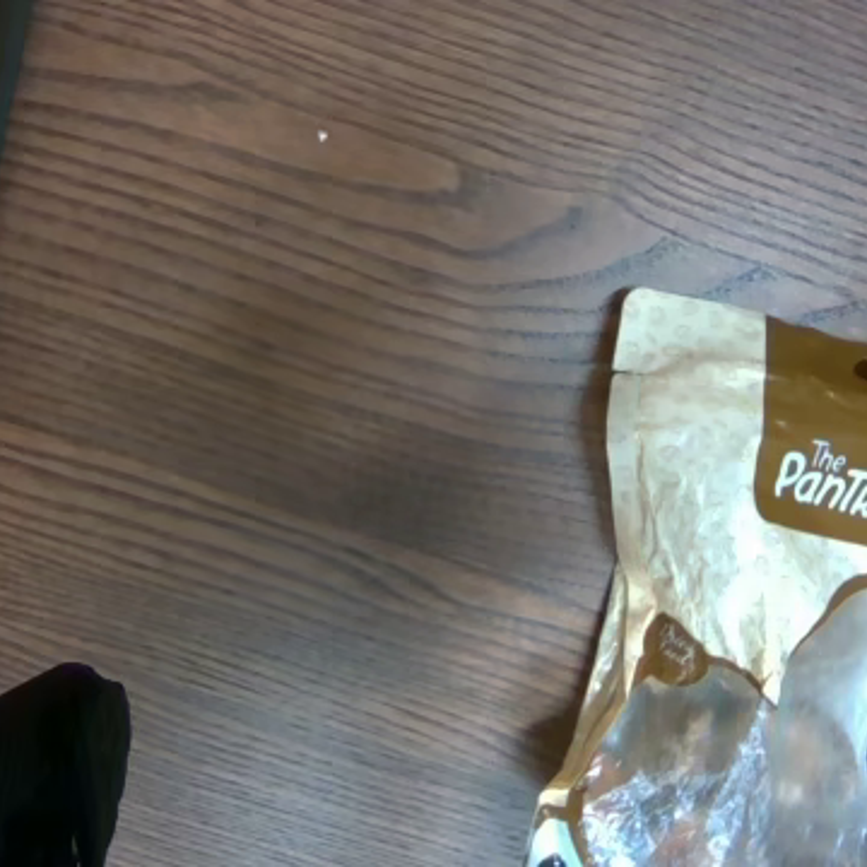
How far ahead of your fingertips is the brown snack pouch at column 841, row 470, counting only the way the gripper faces? Give it in centimeters.
about 13.0 centimeters
On which side, left or right, of the fingers is the brown snack pouch at column 841, row 470?
right
